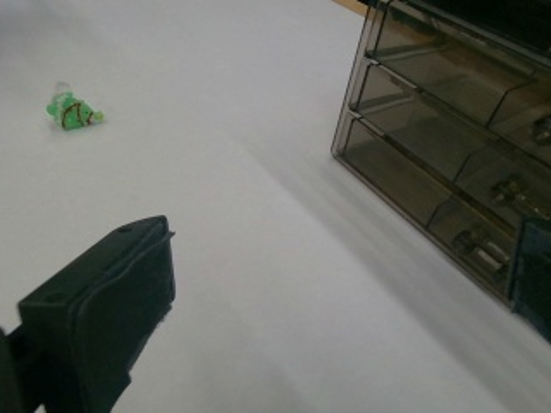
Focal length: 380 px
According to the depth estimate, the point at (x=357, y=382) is 14.6 cm from the camera.
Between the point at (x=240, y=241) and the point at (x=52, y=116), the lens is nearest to the point at (x=240, y=241).
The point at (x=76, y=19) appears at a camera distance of 35.7 cm.
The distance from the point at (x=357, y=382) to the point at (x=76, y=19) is 38.5 cm.
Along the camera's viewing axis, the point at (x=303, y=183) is 22.8 cm out.
